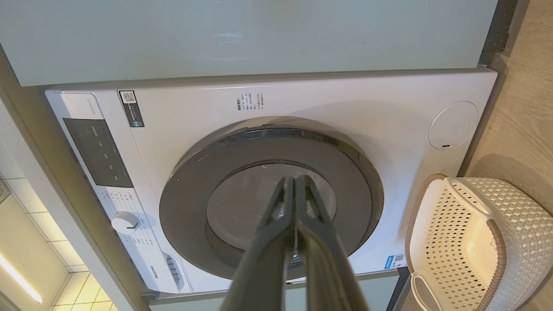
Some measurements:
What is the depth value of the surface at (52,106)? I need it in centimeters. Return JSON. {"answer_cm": 46.6}
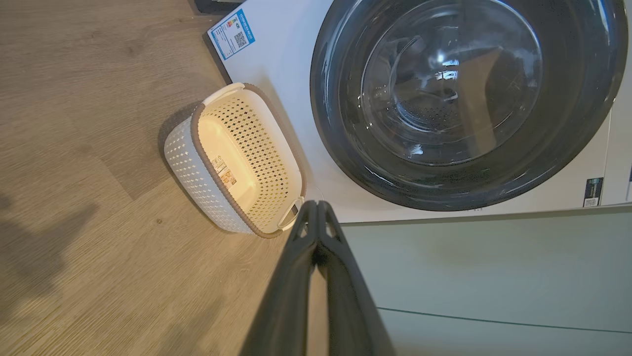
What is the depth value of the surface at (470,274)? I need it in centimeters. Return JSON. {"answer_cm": 66.7}
